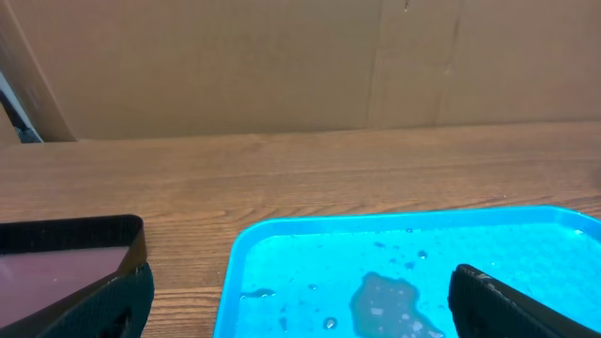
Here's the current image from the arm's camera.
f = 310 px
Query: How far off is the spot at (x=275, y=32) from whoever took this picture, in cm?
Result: 52.5
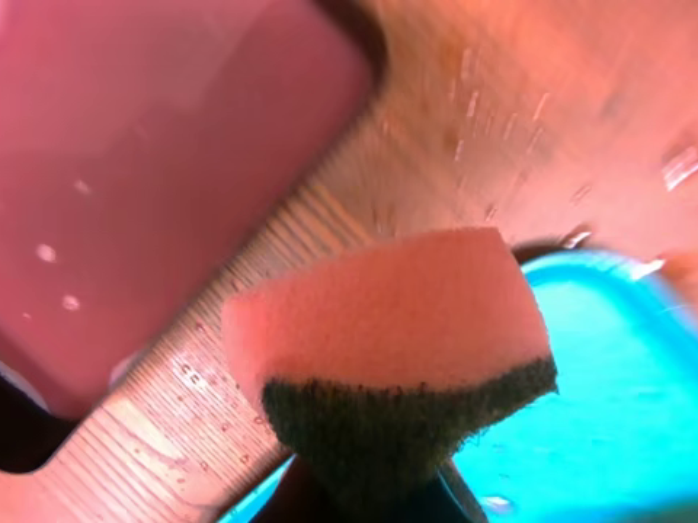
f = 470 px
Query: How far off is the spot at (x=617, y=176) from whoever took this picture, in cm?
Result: 20.3
